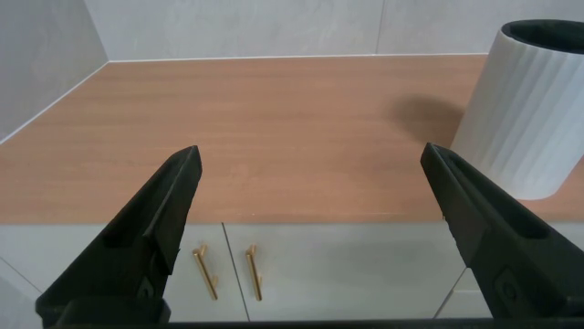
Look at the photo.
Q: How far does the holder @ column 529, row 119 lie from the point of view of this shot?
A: 35.8 centimetres
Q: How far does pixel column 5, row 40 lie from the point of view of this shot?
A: 57.7 centimetres
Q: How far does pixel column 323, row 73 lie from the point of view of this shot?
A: 79.3 centimetres
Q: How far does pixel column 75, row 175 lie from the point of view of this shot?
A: 47.3 centimetres
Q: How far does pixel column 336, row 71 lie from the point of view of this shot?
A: 79.9 centimetres
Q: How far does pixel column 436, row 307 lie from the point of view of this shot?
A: 64.9 centimetres
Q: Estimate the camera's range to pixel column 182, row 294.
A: 58.5 centimetres
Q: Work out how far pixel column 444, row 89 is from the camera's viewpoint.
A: 70.6 centimetres
